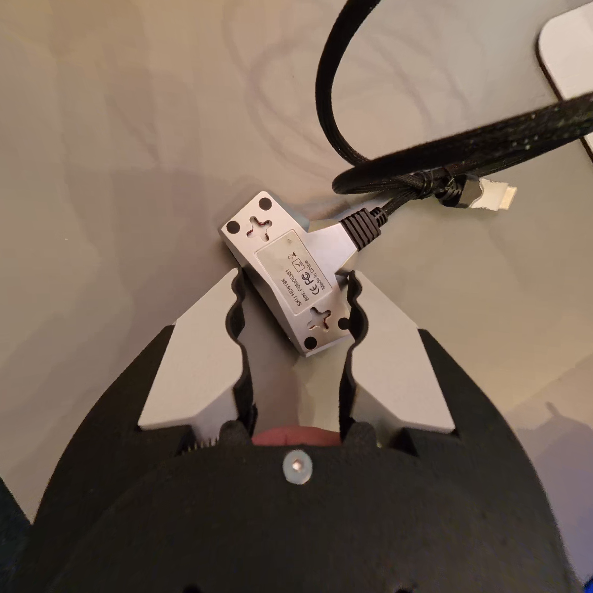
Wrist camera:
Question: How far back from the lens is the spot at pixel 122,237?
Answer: 14.6 cm.

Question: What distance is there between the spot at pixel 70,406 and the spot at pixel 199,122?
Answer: 18.2 cm.

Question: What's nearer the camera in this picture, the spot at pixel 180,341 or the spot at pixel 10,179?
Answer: The spot at pixel 180,341.

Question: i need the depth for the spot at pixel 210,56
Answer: 16.2 cm.

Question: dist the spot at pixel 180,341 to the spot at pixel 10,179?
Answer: 15.5 cm.

